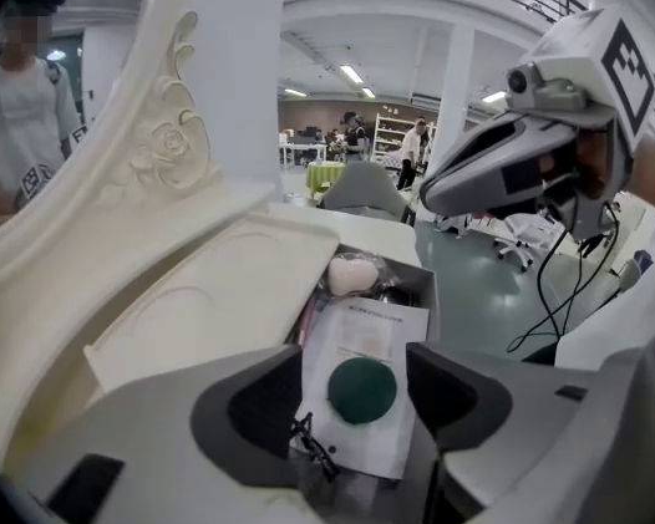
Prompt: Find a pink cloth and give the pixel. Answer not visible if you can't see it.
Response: not visible

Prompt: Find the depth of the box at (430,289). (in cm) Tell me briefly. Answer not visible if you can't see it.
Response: The depth is 19.2 centimeters.

